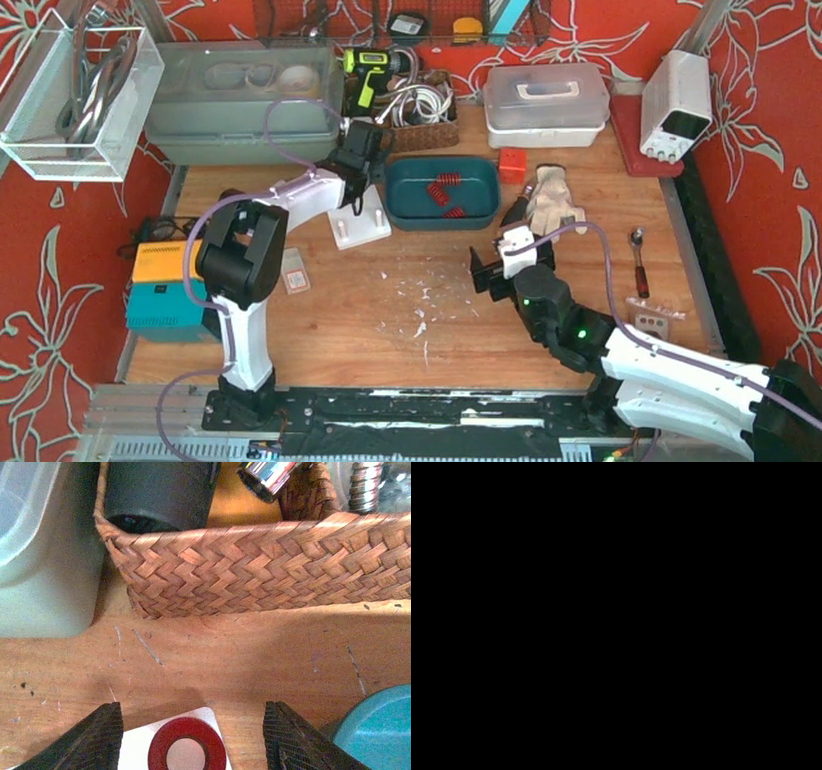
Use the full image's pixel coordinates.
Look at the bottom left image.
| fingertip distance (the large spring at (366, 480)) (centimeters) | 13.2 |
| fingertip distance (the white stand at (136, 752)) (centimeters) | 7.3 |
